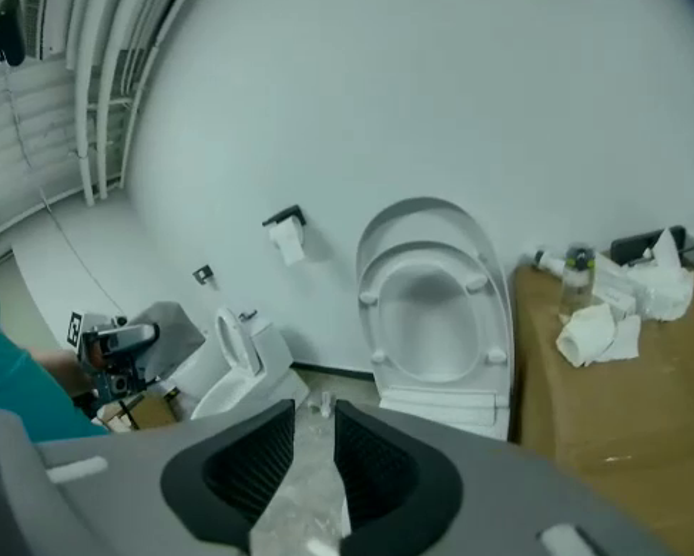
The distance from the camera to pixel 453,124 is 20.9 in.
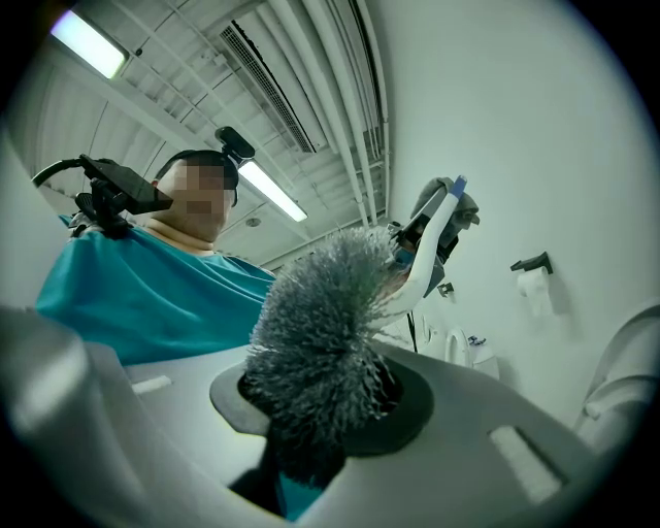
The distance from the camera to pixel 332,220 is 119.5 in.
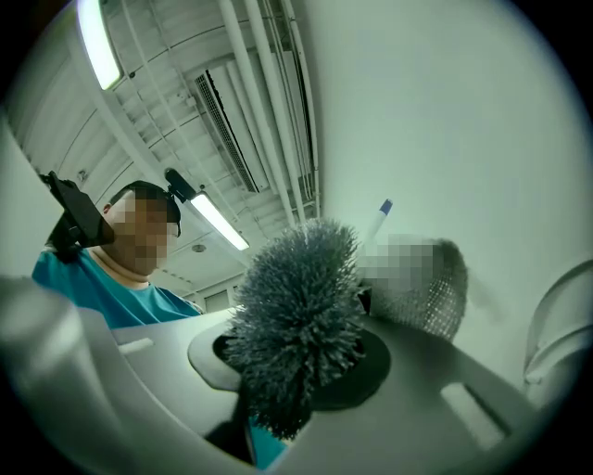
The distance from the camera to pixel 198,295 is 111.0 in.
